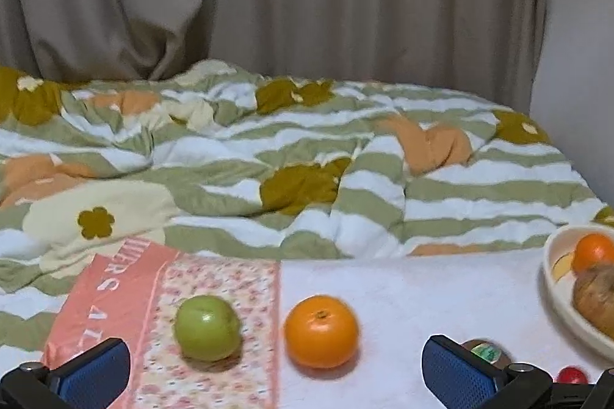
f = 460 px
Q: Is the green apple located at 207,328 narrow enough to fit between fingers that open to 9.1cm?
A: Yes
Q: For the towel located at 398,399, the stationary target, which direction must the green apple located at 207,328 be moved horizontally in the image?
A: right
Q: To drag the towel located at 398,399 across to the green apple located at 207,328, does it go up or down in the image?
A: up
